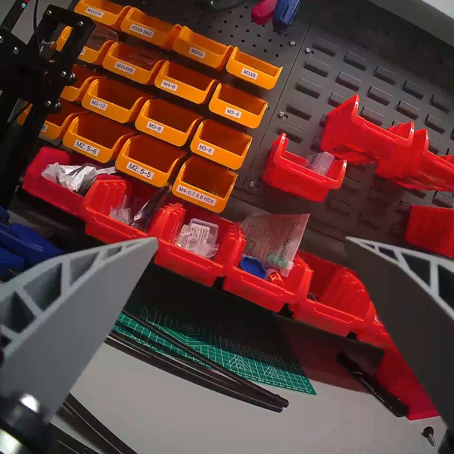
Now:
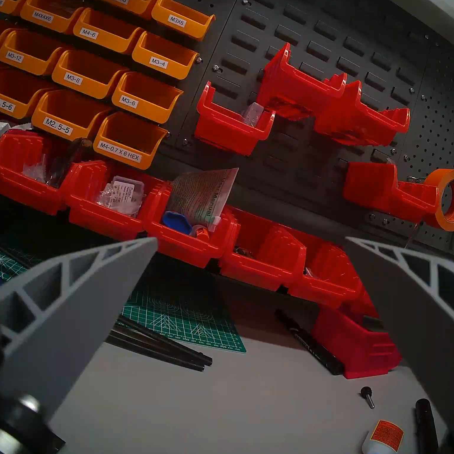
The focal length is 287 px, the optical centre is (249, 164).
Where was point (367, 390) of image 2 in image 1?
[429, 429]
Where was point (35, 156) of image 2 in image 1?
[119, 199]
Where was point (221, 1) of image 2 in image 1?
[285, 51]
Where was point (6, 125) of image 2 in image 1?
[92, 169]
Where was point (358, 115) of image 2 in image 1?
[426, 163]
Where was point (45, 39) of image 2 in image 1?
[127, 88]
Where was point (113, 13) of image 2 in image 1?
[188, 64]
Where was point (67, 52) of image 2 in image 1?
[149, 102]
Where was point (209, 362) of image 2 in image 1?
[286, 404]
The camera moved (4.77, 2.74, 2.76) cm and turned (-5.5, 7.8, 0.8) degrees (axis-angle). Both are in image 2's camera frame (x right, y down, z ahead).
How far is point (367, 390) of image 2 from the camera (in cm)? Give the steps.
In image 1: (429, 429)
Lens distortion: too large to triangulate
Depth ≈ 32.7 cm
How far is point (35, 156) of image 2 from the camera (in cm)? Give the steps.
In image 1: (119, 199)
Lens distortion: too large to triangulate
Depth ≈ 37.4 cm
